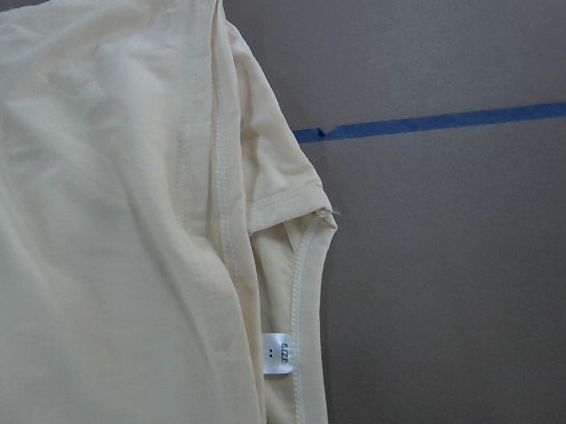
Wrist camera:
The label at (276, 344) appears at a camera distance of 0.260 meters.
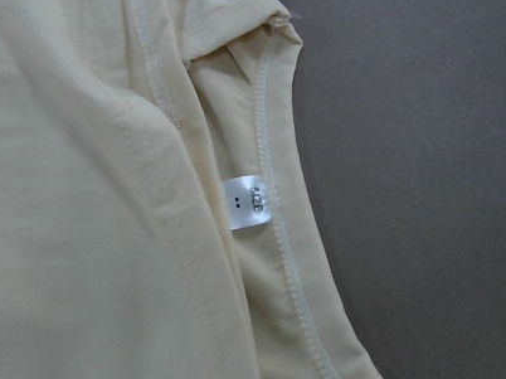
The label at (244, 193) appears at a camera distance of 0.223 meters.
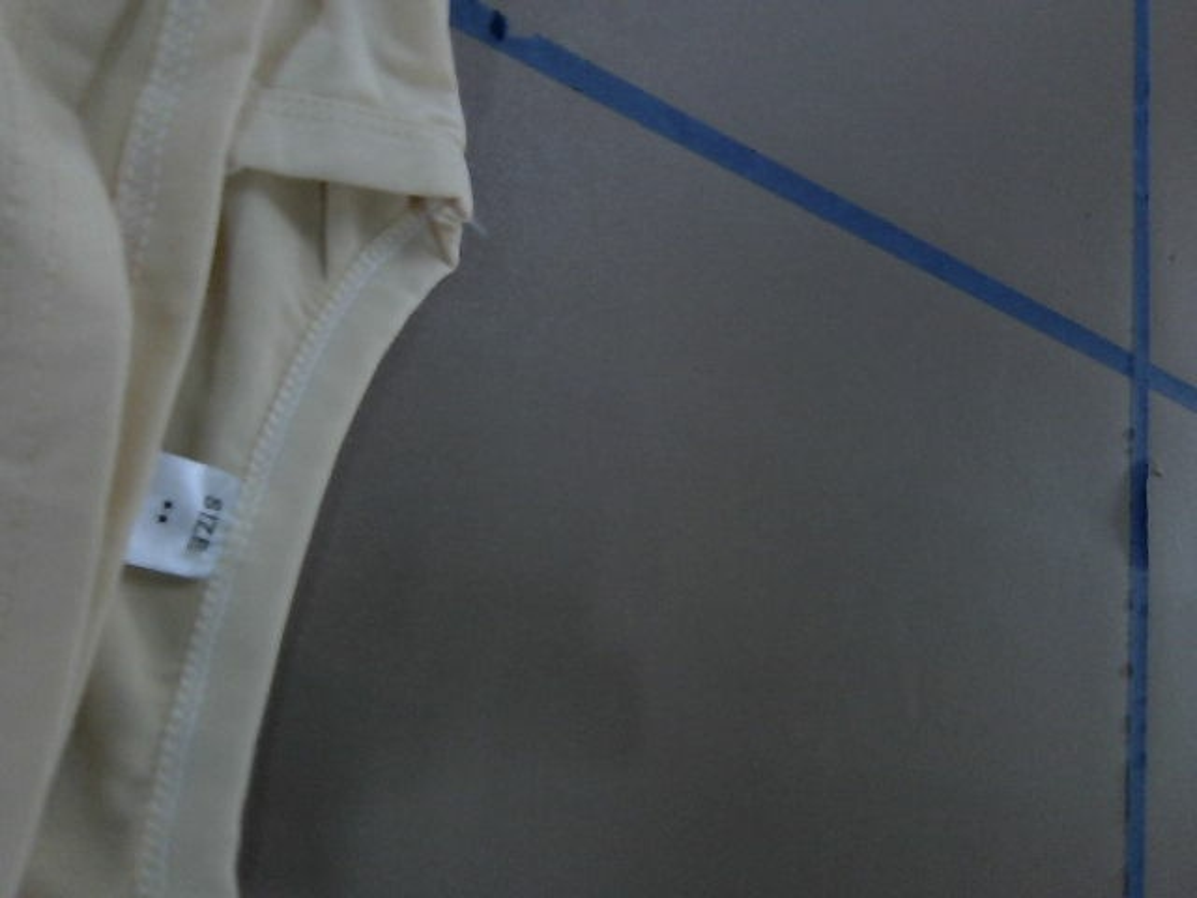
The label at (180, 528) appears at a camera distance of 0.159 meters.
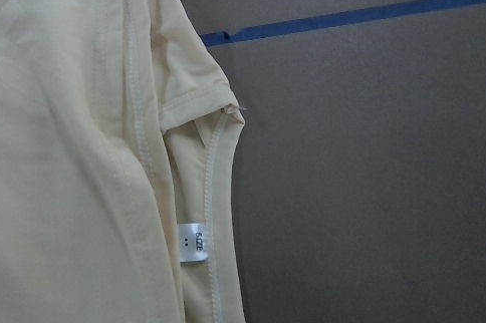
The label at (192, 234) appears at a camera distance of 0.264 meters.
